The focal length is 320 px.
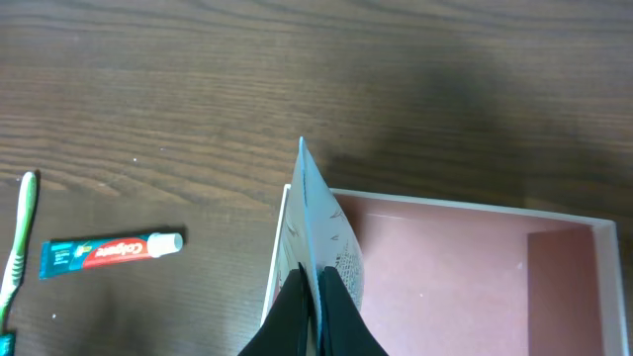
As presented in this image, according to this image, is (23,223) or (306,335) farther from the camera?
(23,223)

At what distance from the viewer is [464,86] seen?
30.5 cm

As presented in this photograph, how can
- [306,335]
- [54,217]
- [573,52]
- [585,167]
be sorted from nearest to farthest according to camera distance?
[306,335], [585,167], [573,52], [54,217]

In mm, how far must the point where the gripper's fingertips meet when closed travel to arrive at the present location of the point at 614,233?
185

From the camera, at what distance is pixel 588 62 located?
0.296m

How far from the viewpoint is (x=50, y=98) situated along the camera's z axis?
1.194 feet

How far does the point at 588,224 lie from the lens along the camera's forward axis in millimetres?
185

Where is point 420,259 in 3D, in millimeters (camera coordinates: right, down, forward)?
(90, 70, 270)

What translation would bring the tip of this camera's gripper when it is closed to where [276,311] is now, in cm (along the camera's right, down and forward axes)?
(-0.8, -0.7, -2.7)

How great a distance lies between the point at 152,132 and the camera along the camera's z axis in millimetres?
335

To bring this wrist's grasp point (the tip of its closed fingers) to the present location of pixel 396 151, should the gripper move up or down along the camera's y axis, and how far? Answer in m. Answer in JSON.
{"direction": "up", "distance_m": 0.058}

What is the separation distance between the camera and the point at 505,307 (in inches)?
9.95

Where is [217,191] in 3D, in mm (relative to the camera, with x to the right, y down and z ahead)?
(-93, 14, 310)

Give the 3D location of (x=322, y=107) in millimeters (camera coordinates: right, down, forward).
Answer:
(9, -68, 318)

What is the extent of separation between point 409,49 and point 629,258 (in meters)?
0.255

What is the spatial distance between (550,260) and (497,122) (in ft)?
0.418

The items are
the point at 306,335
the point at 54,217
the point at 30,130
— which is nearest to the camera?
the point at 306,335

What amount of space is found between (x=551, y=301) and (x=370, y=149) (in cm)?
17.7

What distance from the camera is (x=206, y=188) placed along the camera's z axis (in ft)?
1.024

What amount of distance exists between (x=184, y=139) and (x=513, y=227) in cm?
31.6

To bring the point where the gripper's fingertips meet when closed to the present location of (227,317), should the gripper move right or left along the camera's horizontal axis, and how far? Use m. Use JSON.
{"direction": "left", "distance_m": 0.075}

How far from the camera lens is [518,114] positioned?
291 mm

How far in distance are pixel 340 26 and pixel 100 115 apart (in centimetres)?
27.9

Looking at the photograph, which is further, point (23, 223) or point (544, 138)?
point (23, 223)

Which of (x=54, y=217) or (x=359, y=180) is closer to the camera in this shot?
(x=359, y=180)

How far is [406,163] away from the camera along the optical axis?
0.962ft

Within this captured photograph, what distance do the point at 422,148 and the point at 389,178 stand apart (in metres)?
0.042
